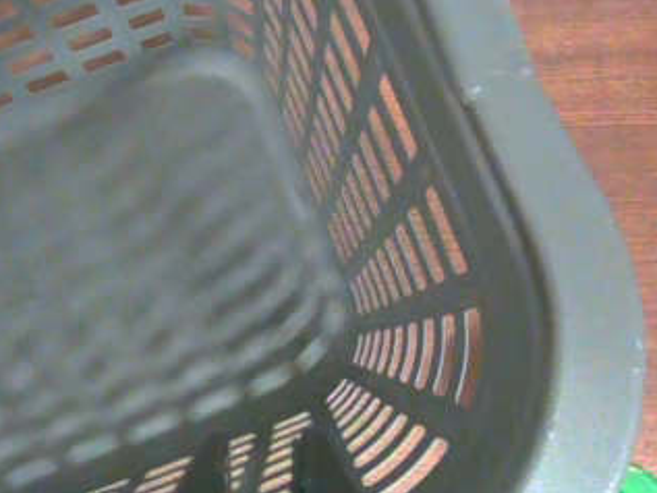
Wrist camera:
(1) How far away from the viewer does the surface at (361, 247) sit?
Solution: 12.2 in.
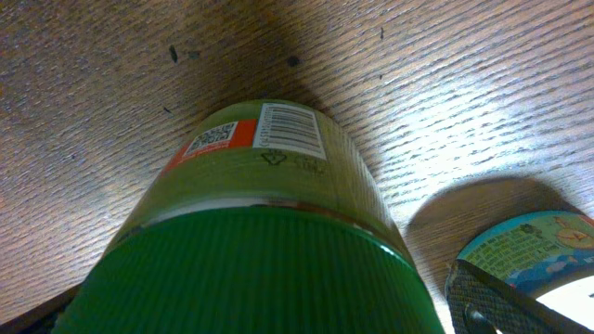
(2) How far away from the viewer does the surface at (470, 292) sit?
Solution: 3.0 in.
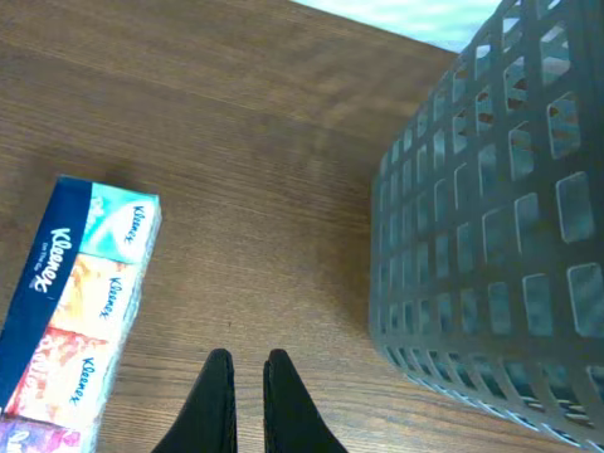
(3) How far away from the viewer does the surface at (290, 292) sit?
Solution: 14.4 in.
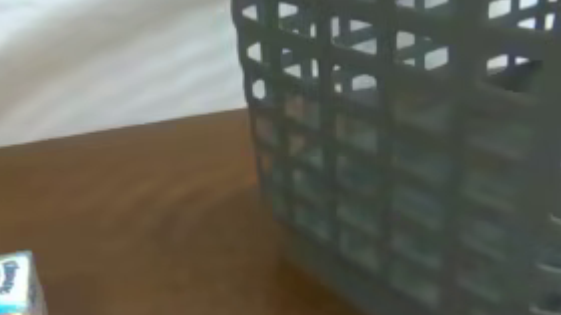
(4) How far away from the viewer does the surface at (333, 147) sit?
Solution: 13.1 in.
